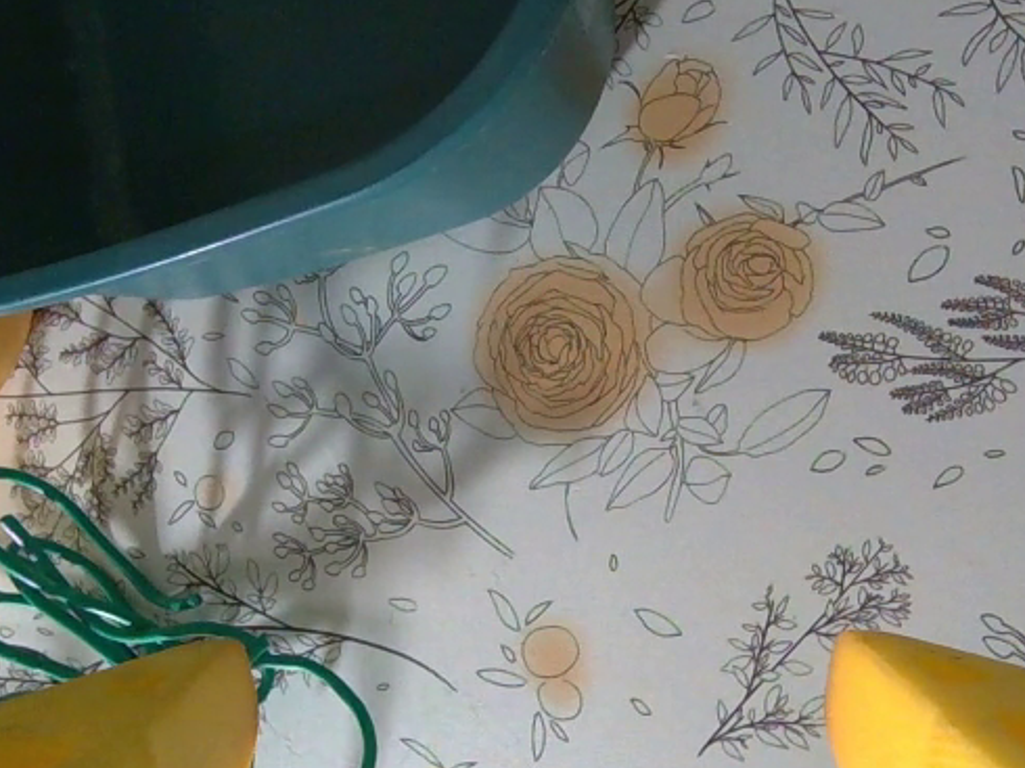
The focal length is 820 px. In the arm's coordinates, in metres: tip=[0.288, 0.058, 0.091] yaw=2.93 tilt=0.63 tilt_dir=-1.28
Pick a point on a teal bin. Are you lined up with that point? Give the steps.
Teal bin: pixel (151, 80)
Spot straight below the gripper: (662, 577)
Offset right in the image: about -0.127 m
Offset up in the image: about 0.123 m
Image right, in the arm's axes = (cos(yaw), sin(yaw)) = (cos(2.93), sin(2.93)) = (-0.978, 0.210)
Image up, in the arm's axes = (-sin(yaw), cos(yaw)) = (-0.210, -0.978)
Move = offset right * image right + offset up * image up = -0.127 * (-0.978, 0.210) + 0.123 * (-0.210, -0.978) = (0.098, -0.147) m
New position = tip + move = (0.288, 0.058) + (0.098, -0.147) = (0.386, -0.089) m
Distance to move = sqrt(0.098^2 + (-0.147)^2) = 0.177 m
Lined up (within 0.02 m)? 0.177 >= 0.02, so no
